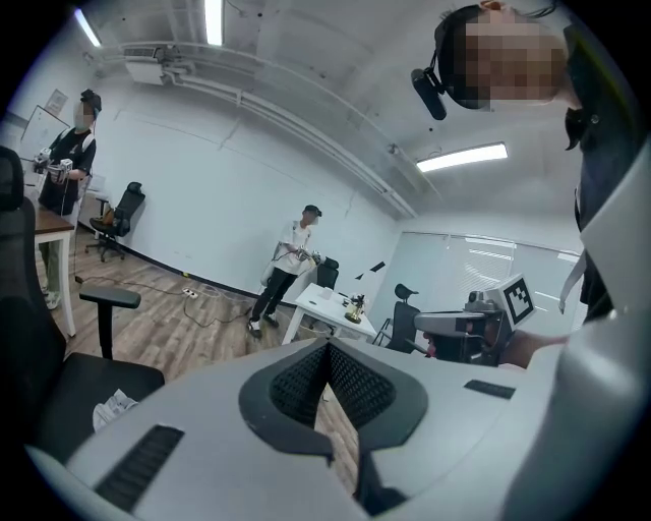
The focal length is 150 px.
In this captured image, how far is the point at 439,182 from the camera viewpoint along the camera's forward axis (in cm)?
257.9

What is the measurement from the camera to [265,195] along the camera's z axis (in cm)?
232.1

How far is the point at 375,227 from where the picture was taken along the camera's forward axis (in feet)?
10.796

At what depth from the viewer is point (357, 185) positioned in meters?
2.962

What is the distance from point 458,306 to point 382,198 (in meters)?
2.653

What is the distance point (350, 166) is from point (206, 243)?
265.9 centimetres

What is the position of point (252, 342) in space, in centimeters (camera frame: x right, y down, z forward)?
(-78.1, 84.5, 143.8)

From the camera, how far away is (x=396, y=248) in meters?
3.306

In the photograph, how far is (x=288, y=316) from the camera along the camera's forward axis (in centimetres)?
239.5

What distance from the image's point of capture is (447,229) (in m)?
2.358

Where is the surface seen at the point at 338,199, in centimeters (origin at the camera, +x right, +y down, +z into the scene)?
(22.6, -121.4, 283.5)

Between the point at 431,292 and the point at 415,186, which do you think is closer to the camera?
the point at 431,292

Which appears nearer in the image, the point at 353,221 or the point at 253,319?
the point at 253,319

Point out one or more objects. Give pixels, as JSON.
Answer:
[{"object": "cloth", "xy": [113, 407]}]

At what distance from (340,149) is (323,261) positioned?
1.928 m

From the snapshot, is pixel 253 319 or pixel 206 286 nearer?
pixel 253 319

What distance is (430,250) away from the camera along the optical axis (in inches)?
99.91

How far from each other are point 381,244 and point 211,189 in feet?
11.501
